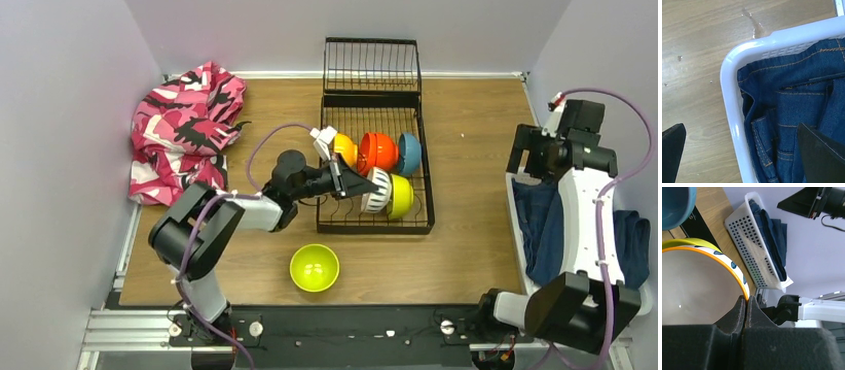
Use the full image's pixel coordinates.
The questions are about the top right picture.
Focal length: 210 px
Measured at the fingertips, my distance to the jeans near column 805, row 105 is 4.2 in.
